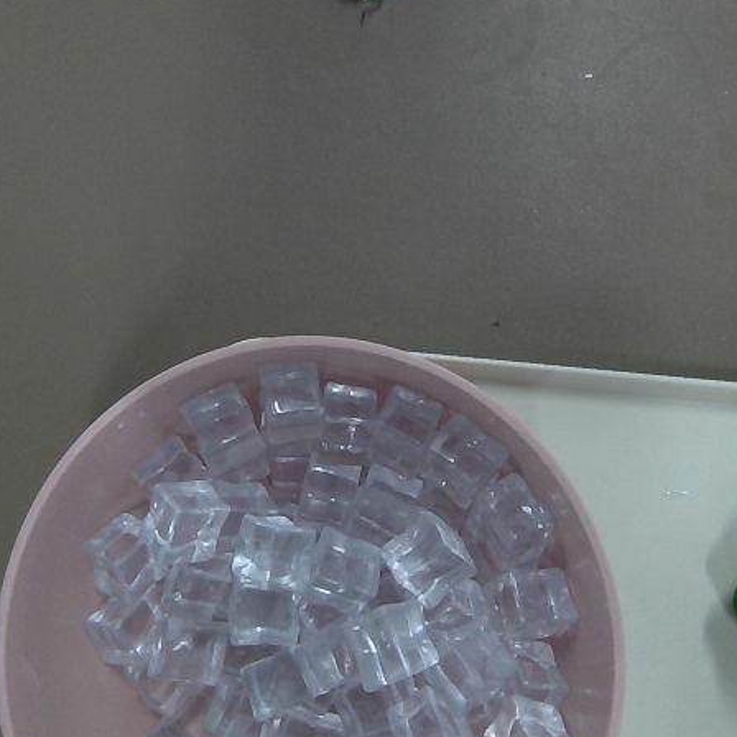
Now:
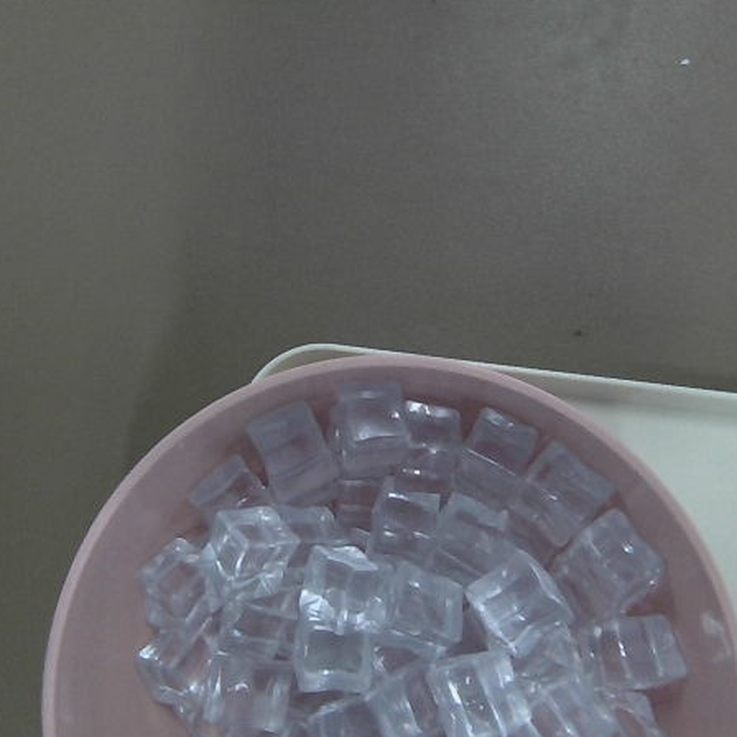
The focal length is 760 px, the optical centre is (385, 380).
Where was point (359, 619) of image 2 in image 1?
[286, 580]
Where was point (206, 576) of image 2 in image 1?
[147, 545]
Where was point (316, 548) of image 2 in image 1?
[247, 517]
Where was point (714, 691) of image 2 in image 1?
[598, 631]
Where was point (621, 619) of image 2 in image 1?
[518, 572]
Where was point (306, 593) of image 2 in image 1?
[239, 558]
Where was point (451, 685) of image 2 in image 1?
[366, 633]
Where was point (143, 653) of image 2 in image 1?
[93, 618]
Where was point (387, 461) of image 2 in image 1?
[308, 435]
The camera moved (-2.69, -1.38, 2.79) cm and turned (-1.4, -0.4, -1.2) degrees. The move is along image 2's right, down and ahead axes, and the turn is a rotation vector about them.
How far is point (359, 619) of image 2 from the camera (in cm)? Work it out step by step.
Match in image 1: (286, 580)
Lens distortion: small
Corrected for the turn = (286, 580) rotated by (1.4, 0.4, 1.2) degrees = (288, 558)
Shift in x = 288 - 359 = -71 px
Pixels from centre = 288 - 385 = -97 px
Depth = (focal length * move right - pixels from centre * move ahead) / shift = (760 * (-2.69) - (-97) * 2.79) / (-71) = (-2044.4 - (-270.63)) / (-71) = -1773.77 / (-71) = 25.0 cm
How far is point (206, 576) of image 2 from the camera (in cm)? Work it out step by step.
Match in image 1: (147, 545)
Lens distortion: small
Corrected for the turn = (147, 545) rotated by (1.4, 0.4, 1.2) degrees = (151, 520)
Shift in y = 520 - 576 = -56 px
Pixels from centre = 520 - 380 = 140 px
Depth = (focal length * move down - pixels from centre * move ahead) / shift = (760 * (-1.38) - 140 * 2.79) / (-56) = (-1048.8 - 390.6) / (-56) = -1439.4 / (-56) = 25.7 cm
